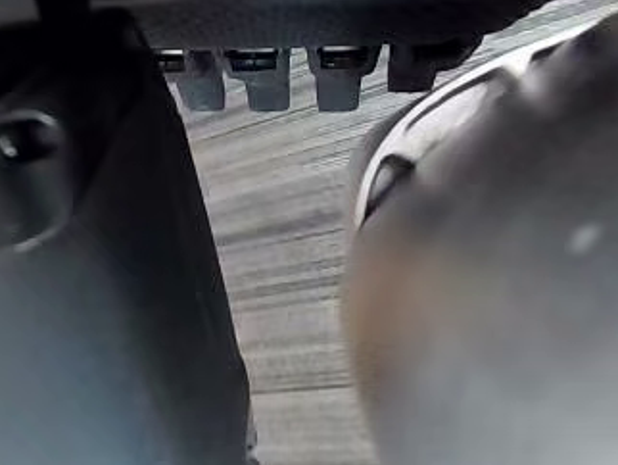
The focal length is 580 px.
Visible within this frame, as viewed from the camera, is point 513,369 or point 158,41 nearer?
point 158,41

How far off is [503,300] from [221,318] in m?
0.086

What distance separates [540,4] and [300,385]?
26.36 inches

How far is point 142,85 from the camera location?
0.059 m

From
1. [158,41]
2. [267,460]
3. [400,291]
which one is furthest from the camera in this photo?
[267,460]

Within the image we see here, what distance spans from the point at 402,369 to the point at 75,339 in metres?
0.113

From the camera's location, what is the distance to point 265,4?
6.4 cm

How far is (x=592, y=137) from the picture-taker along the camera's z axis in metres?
0.135

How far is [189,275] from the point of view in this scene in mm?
65

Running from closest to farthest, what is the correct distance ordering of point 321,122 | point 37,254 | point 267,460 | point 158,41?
point 37,254, point 158,41, point 321,122, point 267,460

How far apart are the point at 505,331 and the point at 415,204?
48 mm

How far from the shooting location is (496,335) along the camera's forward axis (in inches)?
5.59

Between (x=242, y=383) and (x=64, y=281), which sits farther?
(x=242, y=383)

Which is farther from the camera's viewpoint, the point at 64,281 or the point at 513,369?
the point at 513,369

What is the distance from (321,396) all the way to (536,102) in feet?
1.939

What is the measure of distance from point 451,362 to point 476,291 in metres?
0.018

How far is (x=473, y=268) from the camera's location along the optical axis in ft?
0.486

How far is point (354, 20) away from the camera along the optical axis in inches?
2.77

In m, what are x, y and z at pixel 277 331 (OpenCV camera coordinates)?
(-0.038, 0.118, 0.703)

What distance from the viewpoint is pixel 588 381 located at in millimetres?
127

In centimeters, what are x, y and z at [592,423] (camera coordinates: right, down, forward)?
(5.7, 3.8, 12.4)

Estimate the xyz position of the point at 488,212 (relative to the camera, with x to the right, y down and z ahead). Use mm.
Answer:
(45, -5, 148)

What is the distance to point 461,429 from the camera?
13.8 cm
